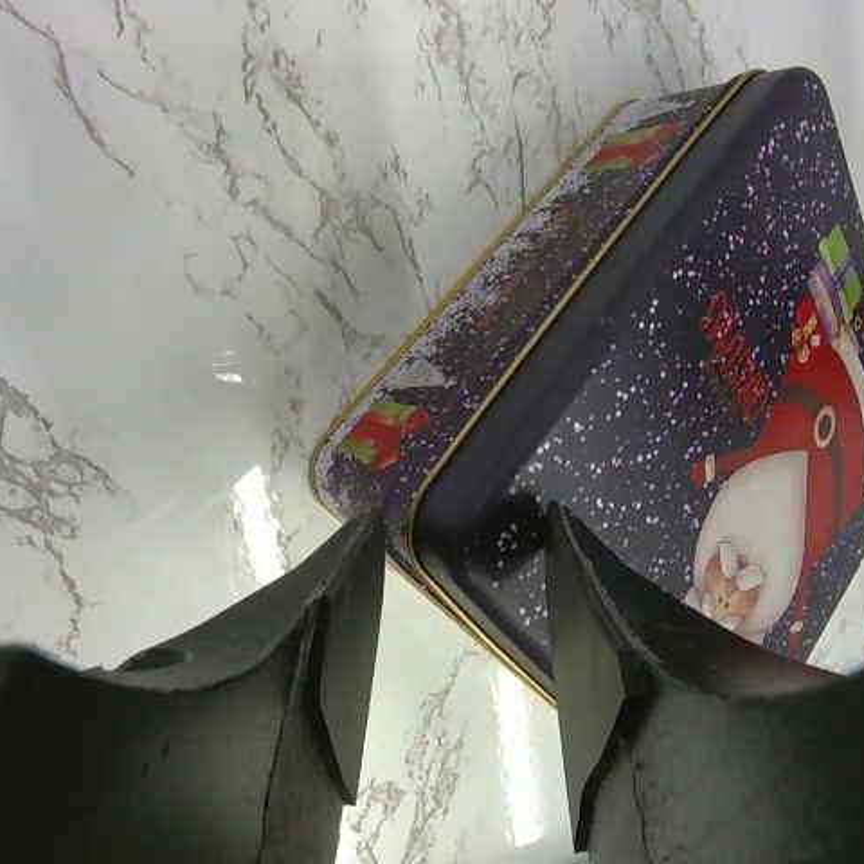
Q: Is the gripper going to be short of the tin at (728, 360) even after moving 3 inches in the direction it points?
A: No
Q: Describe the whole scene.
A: A dark tin with gold edges, decorated with white specks like snow and a picture of Santa, sits on a white marble-patterned surface. Two dark gripper fingers reach in from the bottom of the view, close to one corner of the tin. Bright reflections shine on the glossy surface.
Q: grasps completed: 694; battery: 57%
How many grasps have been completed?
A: 694 grasps have been completed.
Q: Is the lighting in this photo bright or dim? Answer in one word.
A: Bright
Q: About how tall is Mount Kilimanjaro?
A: Mount Kilimanjaro is about 5,895 metres tall.
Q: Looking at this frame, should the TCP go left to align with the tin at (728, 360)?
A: No
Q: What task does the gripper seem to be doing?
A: It seems to be reaching for the corner of an object, perhaps to grasp or move it.
